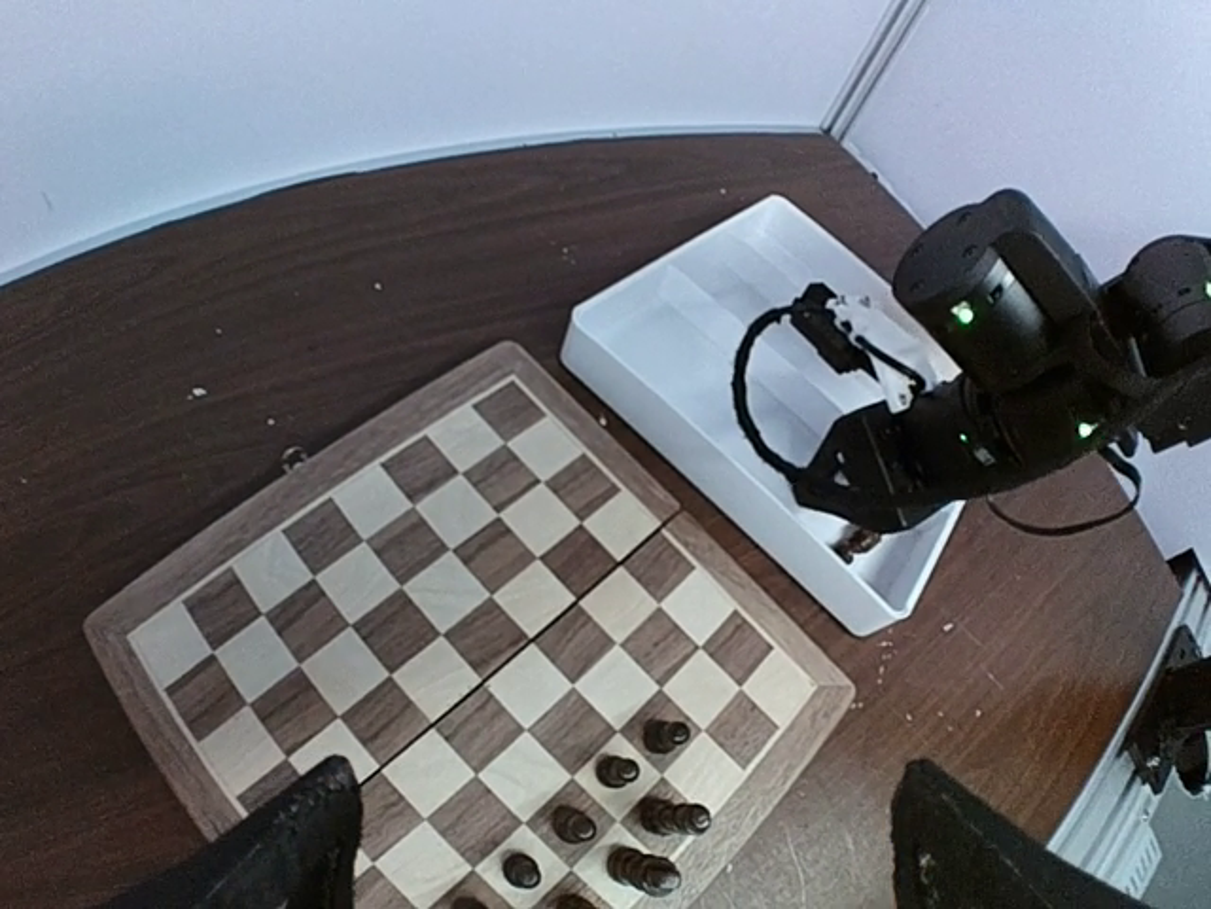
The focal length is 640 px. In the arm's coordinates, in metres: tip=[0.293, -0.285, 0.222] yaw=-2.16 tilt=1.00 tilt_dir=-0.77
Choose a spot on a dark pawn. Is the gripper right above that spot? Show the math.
Dark pawn: at (653, 875)
Spot straight below the gripper: (506, 813)
Error right in the image ≈ 0.052 m
Error up in the image ≈ -0.023 m
Image right, in the arm's axes = (cos(yaw), sin(yaw)) = (cos(-2.16), sin(-2.16)) = (-0.556, -0.831)
Image up, in the arm's axes = (-sin(yaw), cos(yaw)) = (0.831, -0.556)
Move = error right · image right + error up · image up = 0.052 · (-0.556, -0.831) + (-0.023) · (0.831, -0.556) = (-0.048, -0.030) m
New position = tip + move = (0.293, -0.285) + (-0.048, -0.030) = (0.245, -0.315) m
Distance to move = √((-0.048)² + (-0.030)²) = 0.057 m
Lined up (within 0.02 m)? 0.057 ≥ 0.02, so no
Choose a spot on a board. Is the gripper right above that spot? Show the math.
Board: at (460, 605)
Spot straight below the gripper: (506, 813)
Error right in the image ≈ -0.028 m
Error up in the image ≈ 0.094 m
Image right, in the arm's axes = (cos(yaw), sin(yaw)) = (cos(-2.16), sin(-2.16)) = (-0.556, -0.831)
Image up, in the arm's axes = (-sin(yaw), cos(yaw)) = (0.831, -0.556)
Move = error right · image right + error up · image up = -0.028 · (-0.556, -0.831) + 0.094 · (0.831, -0.556) = (0.094, -0.029) m
New position = tip + move = (0.293, -0.285) + (0.094, -0.029) = (0.387, -0.314) m
Distance to move = √(0.094² + (-0.029)²) = 0.098 m
Lined up (within 0.02 m)? 0.098 ≥ 0.02, so no
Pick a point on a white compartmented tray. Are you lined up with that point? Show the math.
White compartmented tray: at (653, 341)
Spot straight below the gripper: (506, 813)
Error right in the image ≈ 0.076 m
Error up in the image ≈ 0.301 m
Image right, in the arm's axes = (cos(yaw), sin(yaw)) = (cos(-2.16), sin(-2.16)) = (-0.556, -0.831)
Image up, in the arm's axes = (-sin(yaw), cos(yaw)) = (0.831, -0.556)
Move = error right · image right + error up · image up = 0.076 · (-0.556, -0.831) + 0.301 · (0.831, -0.556) = (0.208, -0.231) m
New position = tip + move = (0.293, -0.285) + (0.208, -0.231) = (0.501, -0.516) m
Distance to move = √(0.208² + (-0.231)²) = 0.311 m
Lined up (within 0.02 m)? 0.311 ≥ 0.02, so no
